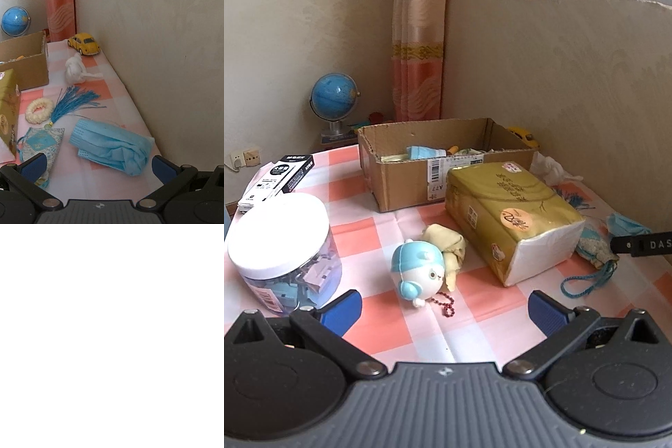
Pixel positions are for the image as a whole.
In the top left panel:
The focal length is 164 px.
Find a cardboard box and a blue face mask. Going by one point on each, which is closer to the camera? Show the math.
Cardboard box: pixel (1, 68), depth ≈ 22.6 cm
Blue face mask: pixel (112, 145), depth ≈ 15.9 cm
Depths: 15.9 < 22.6
Closer: blue face mask
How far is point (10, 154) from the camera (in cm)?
16.5
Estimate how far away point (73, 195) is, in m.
0.15
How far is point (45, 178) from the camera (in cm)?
15.6
